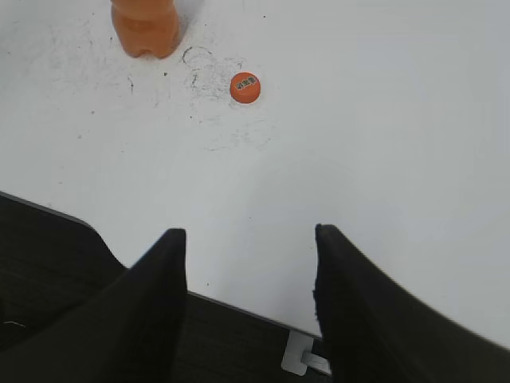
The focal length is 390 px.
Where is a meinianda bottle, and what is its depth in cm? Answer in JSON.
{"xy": [145, 27], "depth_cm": 34.8}
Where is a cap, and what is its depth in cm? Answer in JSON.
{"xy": [245, 87], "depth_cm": 36.8}
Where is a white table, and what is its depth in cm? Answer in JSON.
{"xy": [398, 120], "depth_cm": 38.4}
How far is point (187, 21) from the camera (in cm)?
41.2
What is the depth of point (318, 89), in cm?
39.1
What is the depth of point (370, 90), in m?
0.396
